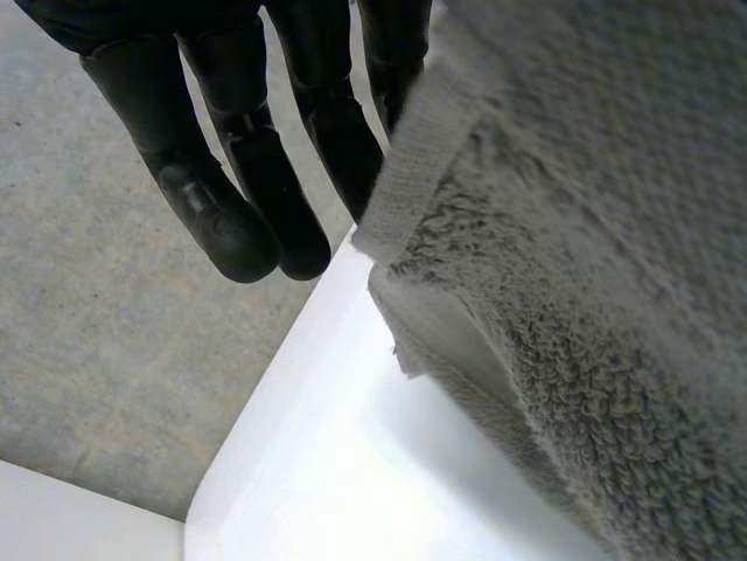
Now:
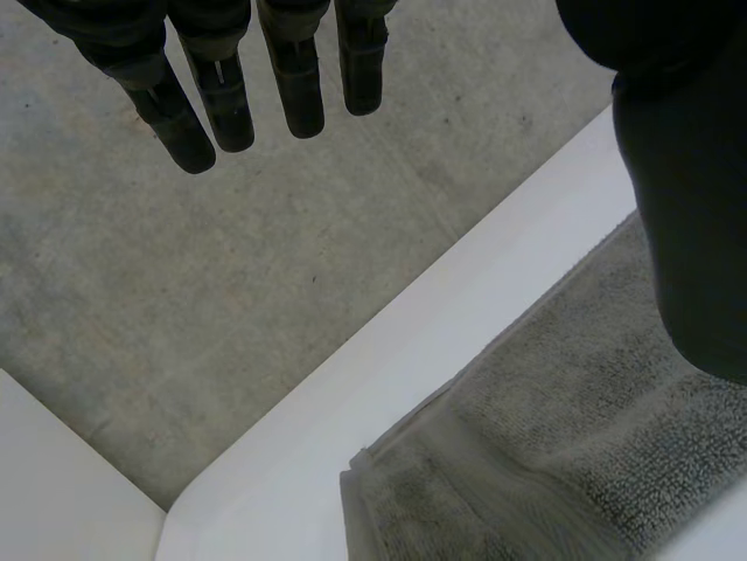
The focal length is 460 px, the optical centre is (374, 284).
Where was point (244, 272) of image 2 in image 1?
[179, 249]
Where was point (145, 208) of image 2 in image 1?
[38, 210]
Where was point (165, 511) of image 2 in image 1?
[181, 521]
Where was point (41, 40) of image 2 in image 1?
out of view
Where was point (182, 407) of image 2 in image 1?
[162, 412]
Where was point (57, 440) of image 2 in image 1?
[32, 491]
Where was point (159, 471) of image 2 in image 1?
[162, 485]
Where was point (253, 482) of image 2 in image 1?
[261, 459]
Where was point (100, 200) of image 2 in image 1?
out of view
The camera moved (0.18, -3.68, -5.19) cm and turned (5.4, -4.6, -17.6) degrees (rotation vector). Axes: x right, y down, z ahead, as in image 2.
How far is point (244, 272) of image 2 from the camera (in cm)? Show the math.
Same point in image 1: (179, 249)
Lens distortion: small
With the camera's turn undone = (179, 249) rotated by (-5.4, 4.6, 17.6) degrees = (234, 242)
Parallax in y = 242 - 272 = -30 px
Pixels from centre = 242 - 284 = -42 px
Depth = (focal length · move down - pixels from centre · move ahead) / parallax = (460 · (-3.68) - (-42) · (-5.19)) / (-30) = (-1692.8 - 217.98) / (-30) = -1910.78 / (-30) = 63.7 cm
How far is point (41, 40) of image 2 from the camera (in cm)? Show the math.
Same point in image 1: out of view, so can't triangulate
Depth by eye ≈ 53.8 cm
